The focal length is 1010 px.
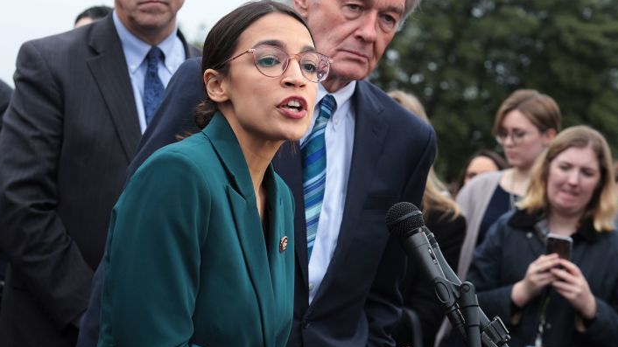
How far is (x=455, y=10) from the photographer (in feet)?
144

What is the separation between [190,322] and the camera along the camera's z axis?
227cm

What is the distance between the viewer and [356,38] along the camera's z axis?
3719mm

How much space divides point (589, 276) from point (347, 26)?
274 centimetres

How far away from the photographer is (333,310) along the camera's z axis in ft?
11.5

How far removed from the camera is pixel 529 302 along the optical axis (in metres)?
5.72

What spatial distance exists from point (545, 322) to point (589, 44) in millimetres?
39297

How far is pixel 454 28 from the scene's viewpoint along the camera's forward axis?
143ft

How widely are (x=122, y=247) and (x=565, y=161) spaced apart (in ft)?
14.0

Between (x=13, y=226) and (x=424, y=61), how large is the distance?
39.1m

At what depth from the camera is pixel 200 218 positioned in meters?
2.32

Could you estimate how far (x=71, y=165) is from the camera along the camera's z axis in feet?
13.5

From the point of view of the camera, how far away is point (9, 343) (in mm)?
4194

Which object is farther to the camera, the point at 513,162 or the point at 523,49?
the point at 523,49

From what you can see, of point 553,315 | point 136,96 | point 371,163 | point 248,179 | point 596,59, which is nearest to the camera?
point 248,179

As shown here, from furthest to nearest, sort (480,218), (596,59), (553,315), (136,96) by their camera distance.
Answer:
(596,59) → (480,218) → (553,315) → (136,96)

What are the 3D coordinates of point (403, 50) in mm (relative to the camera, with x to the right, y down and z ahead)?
(3779, -4910, 40244)

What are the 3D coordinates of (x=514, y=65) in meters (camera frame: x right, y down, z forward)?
(8.88, -4.66, 43.67)

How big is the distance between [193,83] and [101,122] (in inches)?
42.9

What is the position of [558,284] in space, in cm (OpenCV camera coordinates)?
(136, 61, 549)

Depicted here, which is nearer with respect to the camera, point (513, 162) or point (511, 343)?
point (511, 343)

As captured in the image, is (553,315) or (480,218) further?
(480,218)

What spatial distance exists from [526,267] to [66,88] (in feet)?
9.68
